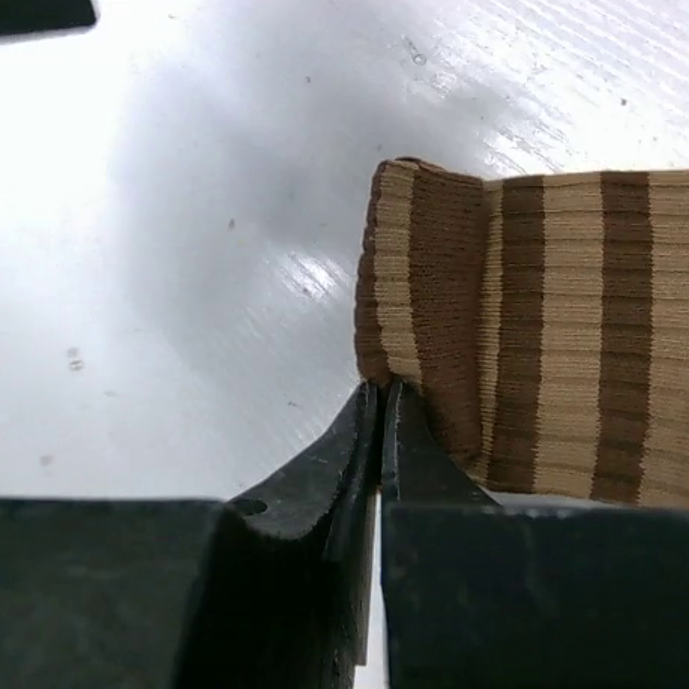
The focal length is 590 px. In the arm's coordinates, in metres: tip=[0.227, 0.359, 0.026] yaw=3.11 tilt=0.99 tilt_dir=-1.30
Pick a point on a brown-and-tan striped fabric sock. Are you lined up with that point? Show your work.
Brown-and-tan striped fabric sock: at (629, 336)
Going straight down, the gripper lands at: (411, 395)
Offset right in the image ~ 0.058 m
Offset up in the image ~ 0.015 m
Image right, in the arm's axes = (cos(yaw), sin(yaw)) = (cos(3.11), sin(3.11)) = (-1.000, 0.032)
Image up, in the arm's axes = (-sin(yaw), cos(yaw)) = (-0.032, -1.000)
Move = offset right * image right + offset up * image up = 0.058 * (-1.000, 0.032) + 0.015 * (-0.032, -1.000) = (-0.058, -0.013) m
Goal = tip + move = (0.227, 0.359) + (-0.058, -0.013) = (0.169, 0.346) m
Distance to move = sqrt((-0.058)**2 + (-0.013)**2) = 0.059 m
Lined up (within 0.02 m)? 0.059 >= 0.02, so no
